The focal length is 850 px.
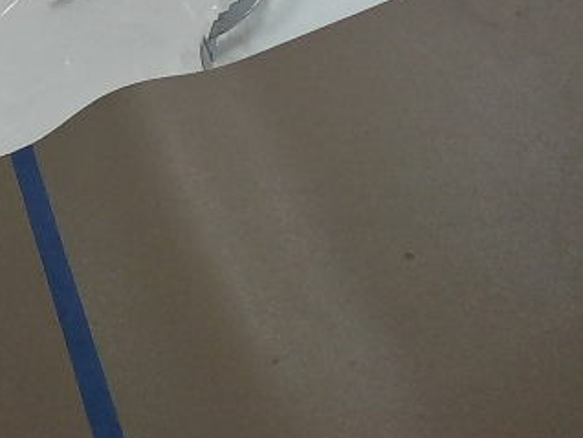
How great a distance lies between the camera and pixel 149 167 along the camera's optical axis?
0.339 m

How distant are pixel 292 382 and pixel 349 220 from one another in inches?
2.59

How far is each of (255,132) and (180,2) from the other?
0.223 m

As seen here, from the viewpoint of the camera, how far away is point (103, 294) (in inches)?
12.34

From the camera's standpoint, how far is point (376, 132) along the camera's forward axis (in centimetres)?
34.0

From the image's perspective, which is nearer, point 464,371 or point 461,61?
point 464,371

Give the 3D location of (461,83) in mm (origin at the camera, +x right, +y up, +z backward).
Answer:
(68, 55, -349)

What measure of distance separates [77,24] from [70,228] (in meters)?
0.245

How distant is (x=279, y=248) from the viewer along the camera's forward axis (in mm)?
317

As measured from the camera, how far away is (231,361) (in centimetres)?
29.6

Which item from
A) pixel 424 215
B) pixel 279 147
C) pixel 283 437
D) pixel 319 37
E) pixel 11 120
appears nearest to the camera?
pixel 283 437

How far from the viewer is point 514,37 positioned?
1.176 feet

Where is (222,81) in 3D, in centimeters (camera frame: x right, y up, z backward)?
(-2.9, 5.9, -36.0)

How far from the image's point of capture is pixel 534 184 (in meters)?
0.322

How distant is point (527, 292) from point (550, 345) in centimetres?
2.0

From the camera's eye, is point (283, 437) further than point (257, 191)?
No

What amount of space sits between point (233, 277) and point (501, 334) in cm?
9.4

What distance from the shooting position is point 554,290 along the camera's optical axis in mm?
300

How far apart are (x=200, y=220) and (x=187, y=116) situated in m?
0.051

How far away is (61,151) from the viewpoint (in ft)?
1.143

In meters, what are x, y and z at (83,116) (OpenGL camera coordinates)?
(-0.088, 0.043, -0.353)

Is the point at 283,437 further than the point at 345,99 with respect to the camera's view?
No

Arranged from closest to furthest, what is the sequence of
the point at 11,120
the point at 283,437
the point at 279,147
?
1. the point at 283,437
2. the point at 279,147
3. the point at 11,120
